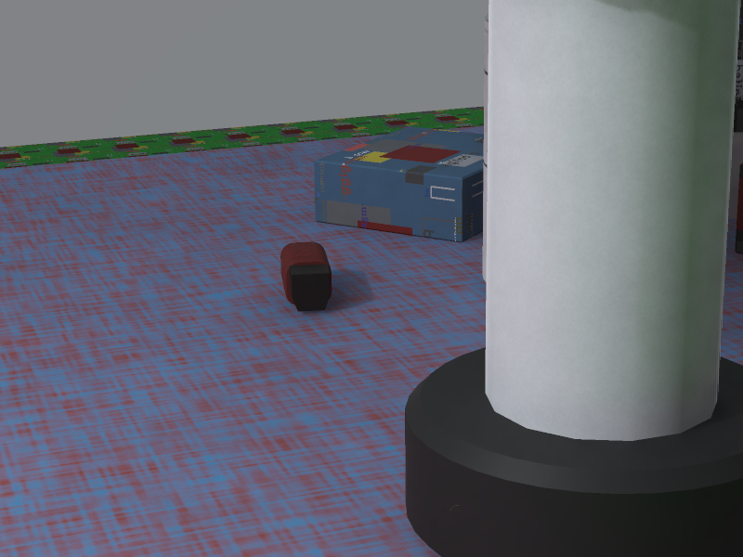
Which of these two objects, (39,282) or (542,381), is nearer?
(542,381)

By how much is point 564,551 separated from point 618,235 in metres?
0.075

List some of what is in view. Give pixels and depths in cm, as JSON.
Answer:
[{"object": "box", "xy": [406, 185], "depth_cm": 66.7}]

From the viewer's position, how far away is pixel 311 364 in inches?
20.45

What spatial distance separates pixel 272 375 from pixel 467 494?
157 millimetres

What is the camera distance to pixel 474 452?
36.3 cm

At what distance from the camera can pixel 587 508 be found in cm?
34.9

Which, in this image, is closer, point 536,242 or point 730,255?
point 536,242

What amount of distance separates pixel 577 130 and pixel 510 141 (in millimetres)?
20

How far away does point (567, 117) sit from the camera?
0.346 meters

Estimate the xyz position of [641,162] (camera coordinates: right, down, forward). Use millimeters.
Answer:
(61, -26, 346)

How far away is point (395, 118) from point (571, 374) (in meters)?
5.172

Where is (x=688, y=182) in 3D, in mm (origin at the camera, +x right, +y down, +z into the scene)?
(73, -22, 351)

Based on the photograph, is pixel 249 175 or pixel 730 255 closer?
pixel 730 255

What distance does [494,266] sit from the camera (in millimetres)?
376

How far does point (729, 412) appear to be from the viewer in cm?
38.2

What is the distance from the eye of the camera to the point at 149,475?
0.434 m

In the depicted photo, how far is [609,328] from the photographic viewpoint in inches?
14.10
